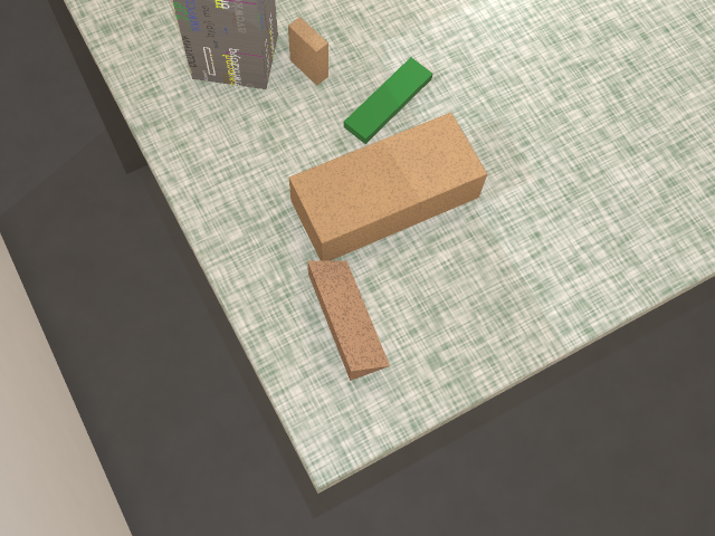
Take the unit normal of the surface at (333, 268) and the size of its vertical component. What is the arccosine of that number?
41 degrees
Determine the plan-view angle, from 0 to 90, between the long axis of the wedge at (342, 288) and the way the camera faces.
26 degrees
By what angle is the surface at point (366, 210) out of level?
0 degrees
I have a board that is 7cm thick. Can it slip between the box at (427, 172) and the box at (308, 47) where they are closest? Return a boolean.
true
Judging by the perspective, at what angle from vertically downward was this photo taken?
22 degrees
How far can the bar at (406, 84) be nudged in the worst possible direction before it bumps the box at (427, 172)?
3cm
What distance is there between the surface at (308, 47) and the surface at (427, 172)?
20cm
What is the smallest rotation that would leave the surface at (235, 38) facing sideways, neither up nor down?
0 degrees
